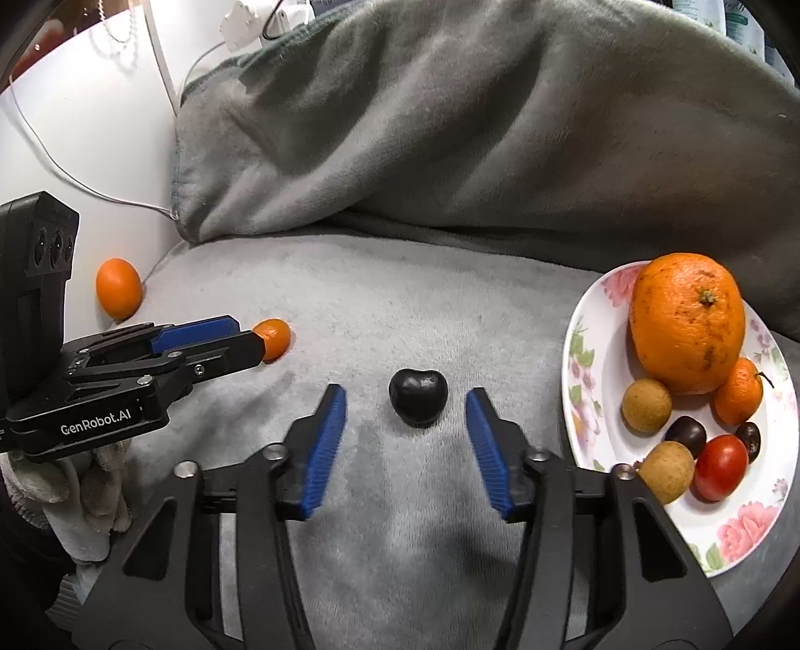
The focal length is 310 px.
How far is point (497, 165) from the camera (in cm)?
16.5
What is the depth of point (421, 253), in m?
0.228
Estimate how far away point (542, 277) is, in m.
0.192
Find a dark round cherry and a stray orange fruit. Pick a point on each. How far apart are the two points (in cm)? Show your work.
Dark round cherry: pixel (418, 393), depth ≈ 13.6 cm
Stray orange fruit: pixel (276, 335), depth ≈ 18.0 cm
Difference in the image plane ≈ 8.8 cm
Depth difference = 18.0 − 13.6 = 4.4 cm
Distance = √(difference in the image plane² + depth difference²) = √(8.8² + 4.4²) = 9.8 cm
